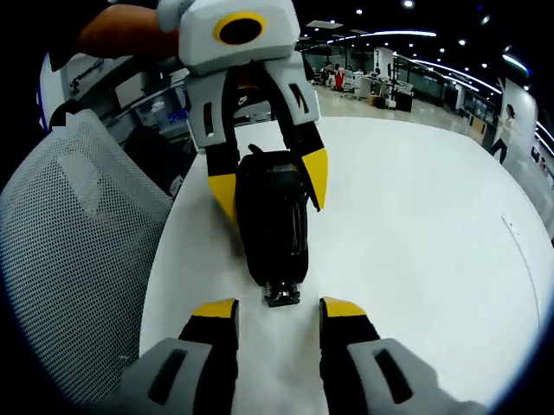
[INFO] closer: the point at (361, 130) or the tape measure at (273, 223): the tape measure at (273, 223)
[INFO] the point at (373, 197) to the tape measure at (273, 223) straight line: 6 inches
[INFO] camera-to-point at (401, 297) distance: 5 inches
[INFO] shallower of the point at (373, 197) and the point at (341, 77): the point at (373, 197)
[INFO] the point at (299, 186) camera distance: 4 inches
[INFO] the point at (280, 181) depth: 4 inches
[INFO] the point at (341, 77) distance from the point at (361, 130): 202 inches
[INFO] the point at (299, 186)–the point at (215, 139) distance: 3 inches
